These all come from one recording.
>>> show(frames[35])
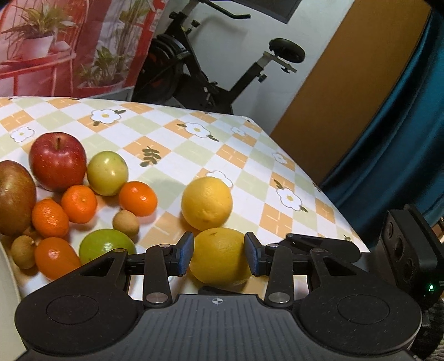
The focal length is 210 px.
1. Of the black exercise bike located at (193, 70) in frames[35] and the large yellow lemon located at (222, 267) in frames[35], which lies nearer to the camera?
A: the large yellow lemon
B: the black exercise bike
A
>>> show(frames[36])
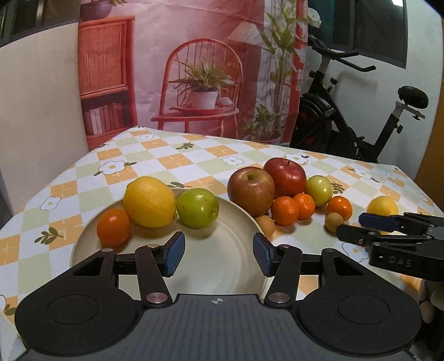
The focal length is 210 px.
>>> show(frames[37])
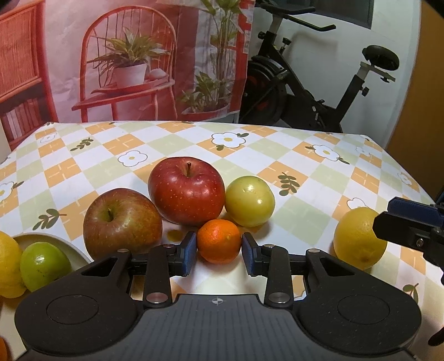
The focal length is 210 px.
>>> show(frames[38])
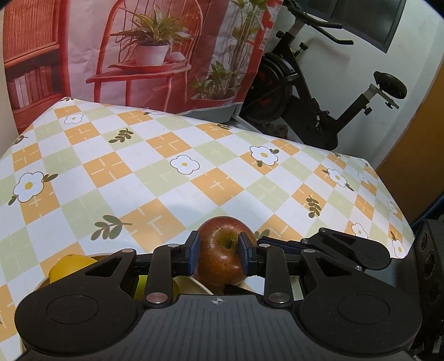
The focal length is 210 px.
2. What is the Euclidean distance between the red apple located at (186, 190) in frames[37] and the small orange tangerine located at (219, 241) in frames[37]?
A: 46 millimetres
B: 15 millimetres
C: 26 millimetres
A
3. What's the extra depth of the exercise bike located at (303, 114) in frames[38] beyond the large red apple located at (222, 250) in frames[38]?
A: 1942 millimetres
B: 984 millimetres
B
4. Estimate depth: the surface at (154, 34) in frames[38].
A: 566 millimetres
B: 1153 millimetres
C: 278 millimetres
A
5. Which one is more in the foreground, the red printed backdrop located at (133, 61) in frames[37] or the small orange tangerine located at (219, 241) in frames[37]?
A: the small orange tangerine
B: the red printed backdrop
A
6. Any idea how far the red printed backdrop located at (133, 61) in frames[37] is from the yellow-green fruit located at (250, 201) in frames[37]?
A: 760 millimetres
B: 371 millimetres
A
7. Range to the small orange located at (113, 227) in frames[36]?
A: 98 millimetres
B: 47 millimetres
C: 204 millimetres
C
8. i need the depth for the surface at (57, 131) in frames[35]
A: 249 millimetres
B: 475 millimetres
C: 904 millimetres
A
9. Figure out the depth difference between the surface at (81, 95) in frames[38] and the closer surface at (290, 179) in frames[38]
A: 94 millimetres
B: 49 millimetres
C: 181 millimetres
C
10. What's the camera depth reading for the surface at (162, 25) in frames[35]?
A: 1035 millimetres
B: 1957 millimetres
A
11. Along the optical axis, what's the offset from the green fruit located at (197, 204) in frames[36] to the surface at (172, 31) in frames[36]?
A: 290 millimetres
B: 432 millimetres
B
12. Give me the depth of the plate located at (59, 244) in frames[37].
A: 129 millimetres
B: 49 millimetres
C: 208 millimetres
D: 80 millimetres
A
